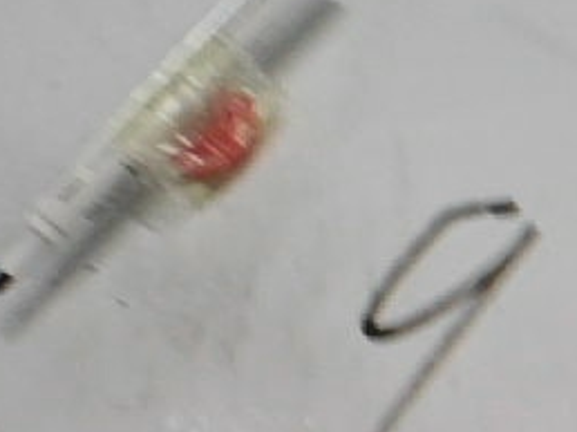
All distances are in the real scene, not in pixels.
What's the straight distance from the spot at pixel <74, 265> over to the spot at pixel <249, 200>?

Around 0.058 m.

What depth does the camera see the spot at pixel <74, 265> at?

0.328 m from the camera.

Please determine whether the spot at pixel <249, 200> is closer to the camera than the spot at pixel <150, 14>. Yes or no?

yes

How much further from the lens than the spot at pixel <220, 348> is the spot at pixel <10, 316>?

0.048 m behind.

distance camera the spot at pixel <88, 365>

That's 0.303 m.

